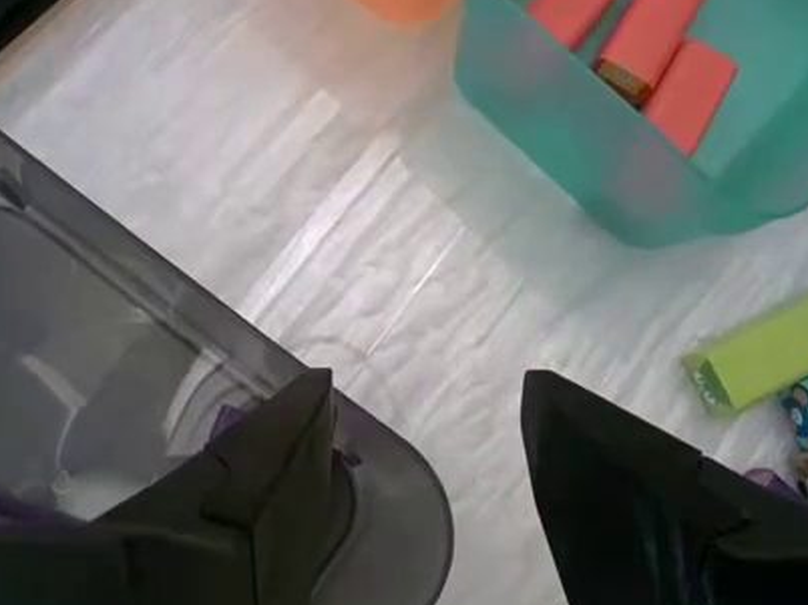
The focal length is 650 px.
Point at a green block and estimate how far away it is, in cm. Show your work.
Location: (788, 344)
Endpoints: (774, 309), (806, 374)
Span in the image = √((806 - 774)² + (374 - 309)²) = 72 px
Real span ≈ 2.5 cm
Distance = focal length · real span / span in the image = 650 · 2.5 / 72 = 22.6 cm
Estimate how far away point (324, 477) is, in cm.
9.6
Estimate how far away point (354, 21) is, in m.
0.262
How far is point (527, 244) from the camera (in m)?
0.249
